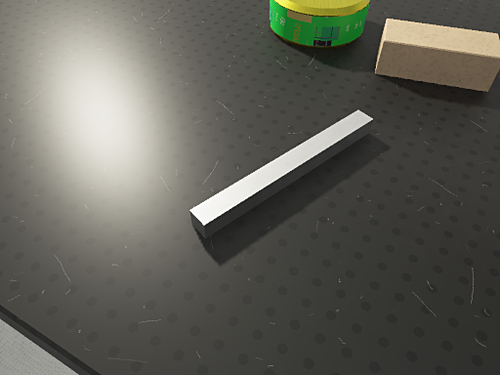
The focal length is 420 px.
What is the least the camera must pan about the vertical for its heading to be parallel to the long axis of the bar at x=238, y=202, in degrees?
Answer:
49°.
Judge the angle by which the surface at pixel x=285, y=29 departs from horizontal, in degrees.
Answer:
90°.
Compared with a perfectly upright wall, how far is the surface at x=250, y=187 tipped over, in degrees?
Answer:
89°.
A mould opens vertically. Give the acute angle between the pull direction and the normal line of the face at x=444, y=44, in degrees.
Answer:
1°.
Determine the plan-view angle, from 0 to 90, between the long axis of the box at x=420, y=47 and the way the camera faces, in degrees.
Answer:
75°.
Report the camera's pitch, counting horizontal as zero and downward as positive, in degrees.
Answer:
48°.
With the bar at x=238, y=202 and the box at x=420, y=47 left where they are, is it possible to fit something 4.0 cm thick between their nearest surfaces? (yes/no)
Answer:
Yes.
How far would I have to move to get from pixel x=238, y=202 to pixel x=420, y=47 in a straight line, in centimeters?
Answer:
19.0 cm.
